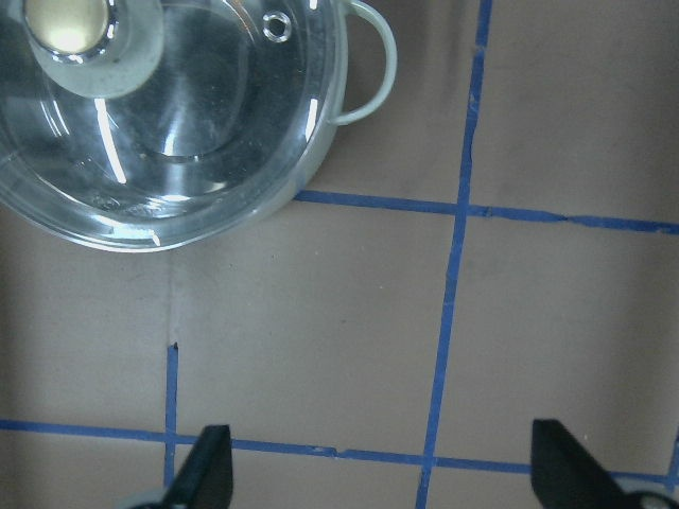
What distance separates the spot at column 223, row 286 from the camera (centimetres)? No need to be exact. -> Roughly 44 centimetres.
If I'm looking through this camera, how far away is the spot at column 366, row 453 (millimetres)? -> 467 millimetres.
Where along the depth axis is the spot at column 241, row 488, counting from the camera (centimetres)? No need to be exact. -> The spot at column 241, row 488 sits about 47 centimetres away.
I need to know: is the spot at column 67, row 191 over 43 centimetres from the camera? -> No.
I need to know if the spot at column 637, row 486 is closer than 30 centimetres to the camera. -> No.
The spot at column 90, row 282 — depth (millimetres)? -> About 439 millimetres from the camera.
